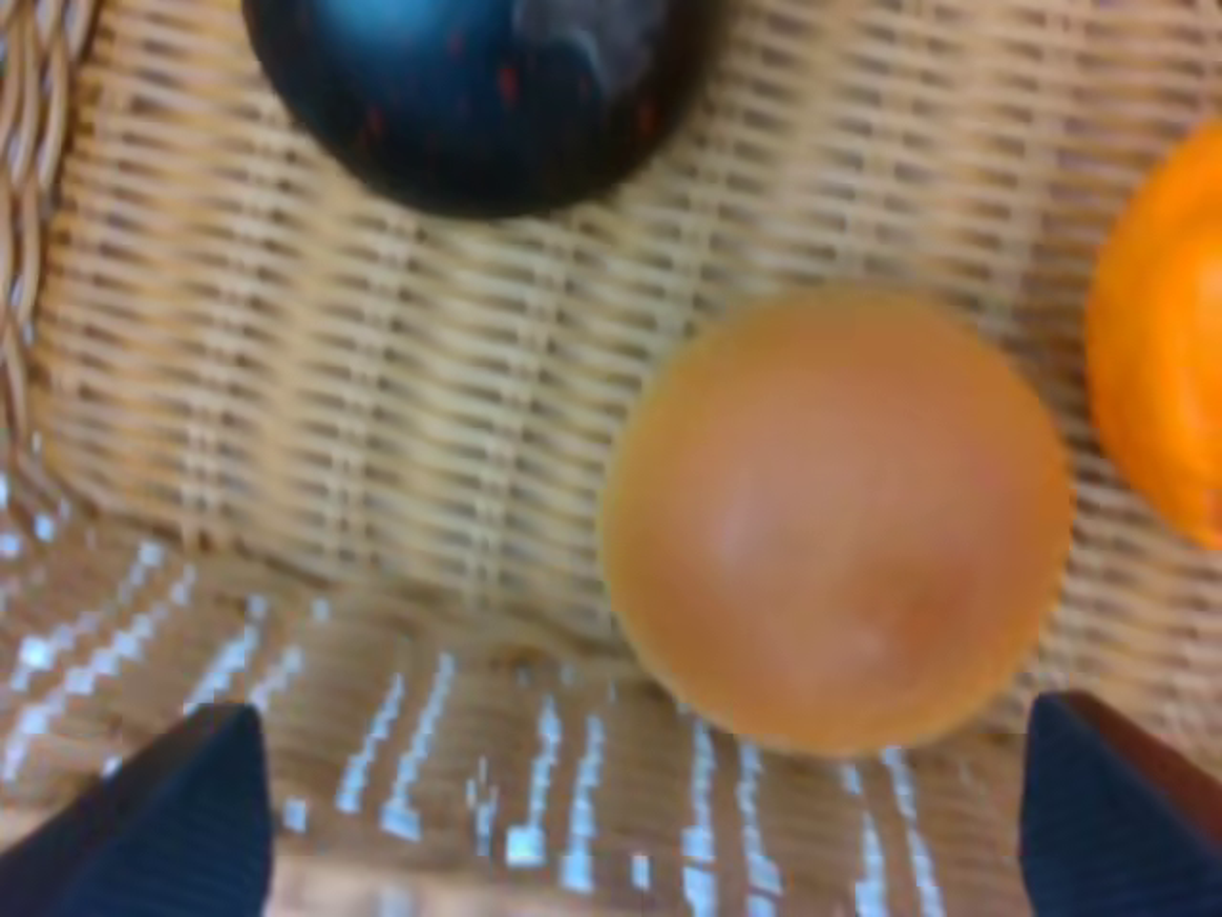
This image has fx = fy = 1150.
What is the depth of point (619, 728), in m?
0.183
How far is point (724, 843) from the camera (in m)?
0.161
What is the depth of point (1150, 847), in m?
0.093
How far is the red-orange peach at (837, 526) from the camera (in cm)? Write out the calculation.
Physical span ≈ 6.5 cm
Edges: (837, 289), (837, 755)
Span in pixels = 755 − 289 = 466 px
Depth = focal length × physical span / span in pixels = 1150 × 6.5 / 466 = 16.0 cm
